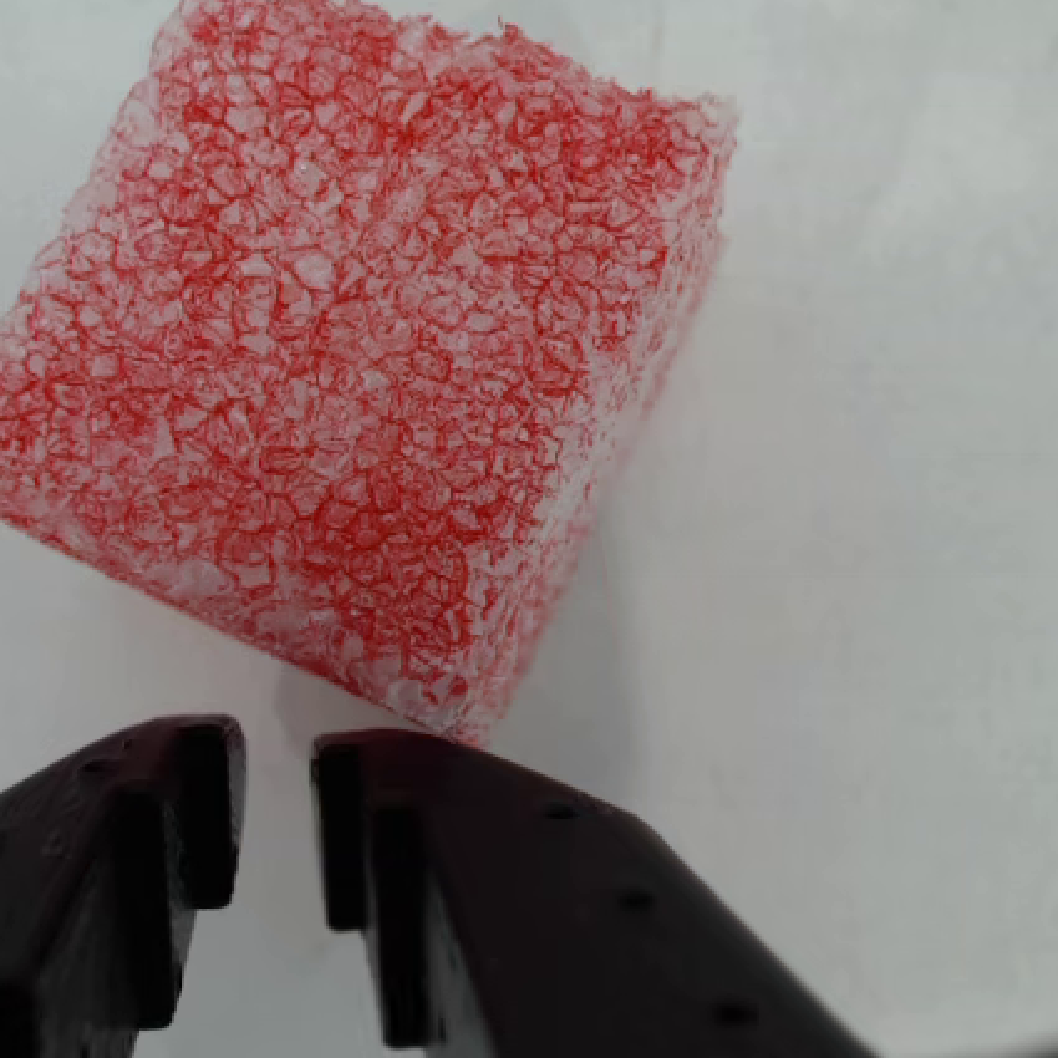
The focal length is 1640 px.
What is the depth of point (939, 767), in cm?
15.6
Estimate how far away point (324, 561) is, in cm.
12.3
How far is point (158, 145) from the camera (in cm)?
12.8
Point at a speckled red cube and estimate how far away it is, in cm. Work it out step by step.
Position in the image: (324, 367)
Edge pixels: (200, 616), (474, 38)
Span in the image = √((474 − 200)² + (616 − 38)²) = 640 px
Real span ≈ 5.0 cm
Depth = focal length × real span ÷ span in the image = 1640 × 5.0 ÷ 640 = 12.8 cm
